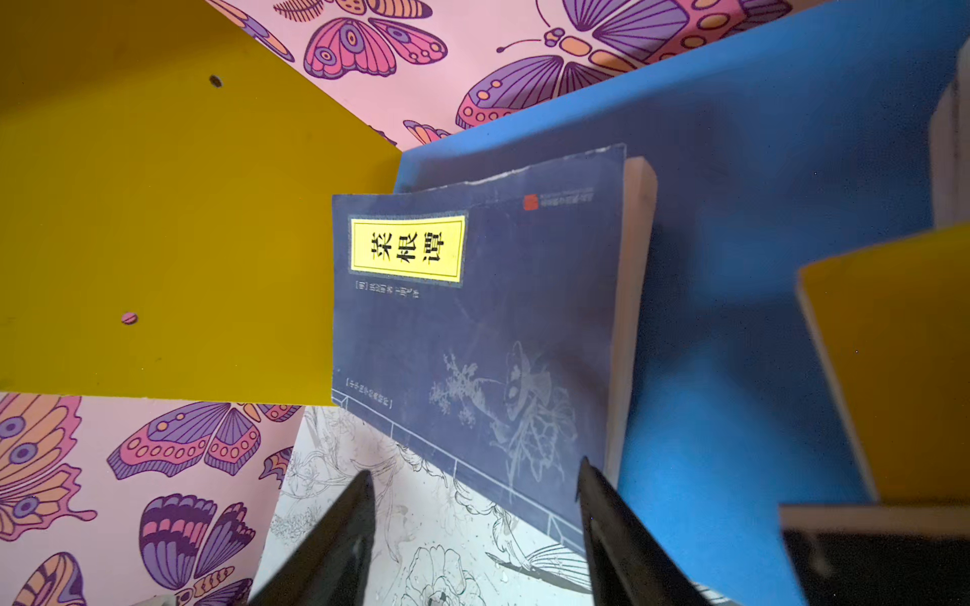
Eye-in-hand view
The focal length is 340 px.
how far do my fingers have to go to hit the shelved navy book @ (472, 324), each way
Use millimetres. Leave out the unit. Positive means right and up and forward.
0, 2, 79

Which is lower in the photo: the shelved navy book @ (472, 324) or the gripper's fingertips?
the gripper's fingertips

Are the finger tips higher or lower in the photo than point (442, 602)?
higher

